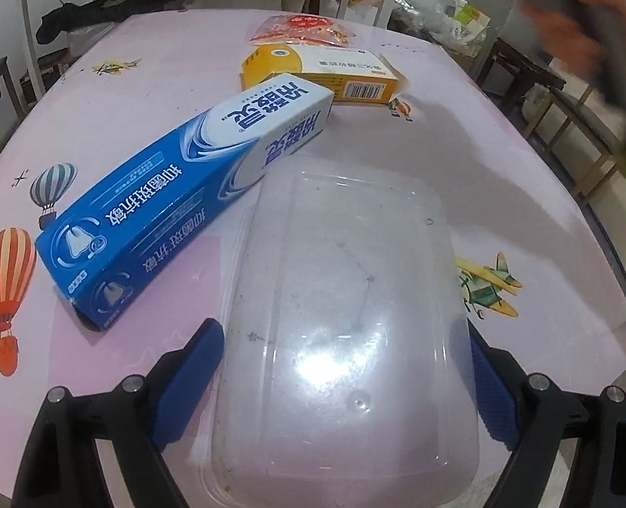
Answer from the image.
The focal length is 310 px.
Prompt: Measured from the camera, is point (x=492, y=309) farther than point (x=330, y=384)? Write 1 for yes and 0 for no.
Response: 1

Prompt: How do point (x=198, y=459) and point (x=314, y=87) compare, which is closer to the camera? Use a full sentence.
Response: From the camera's viewpoint, the closer of point (x=198, y=459) and point (x=314, y=87) is point (x=198, y=459).

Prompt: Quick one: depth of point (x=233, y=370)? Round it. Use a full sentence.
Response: In this image, the depth of point (x=233, y=370) is roughly 12 cm.

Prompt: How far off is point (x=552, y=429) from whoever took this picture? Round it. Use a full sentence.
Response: The camera is separated from point (x=552, y=429) by 4 cm.

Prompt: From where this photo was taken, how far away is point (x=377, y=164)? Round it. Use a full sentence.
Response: The distance from the camera to point (x=377, y=164) comes out to 21 cm.

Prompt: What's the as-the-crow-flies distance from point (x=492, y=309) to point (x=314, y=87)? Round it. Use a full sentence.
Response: Measured point to point, point (x=492, y=309) and point (x=314, y=87) are 18 cm apart.

